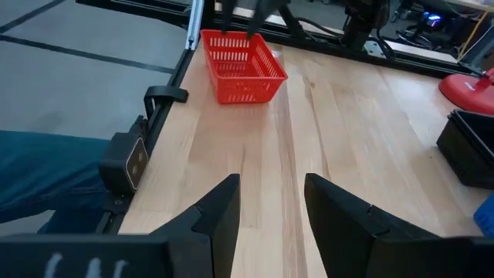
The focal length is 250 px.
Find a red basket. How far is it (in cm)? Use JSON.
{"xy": [252, 64], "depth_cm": 47.7}
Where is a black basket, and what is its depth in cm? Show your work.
Pixel: (465, 141)
Opposite edges: (465, 111), (465, 184)
Size in the image = 184 - 111 = 73 px
Physical size ≈ 11.3 cm
Distance = focal length · physical size / size in the image = 250 · 11.3 / 73 = 38.7 cm
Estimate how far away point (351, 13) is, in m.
0.558
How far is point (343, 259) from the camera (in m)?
0.072
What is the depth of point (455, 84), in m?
0.554
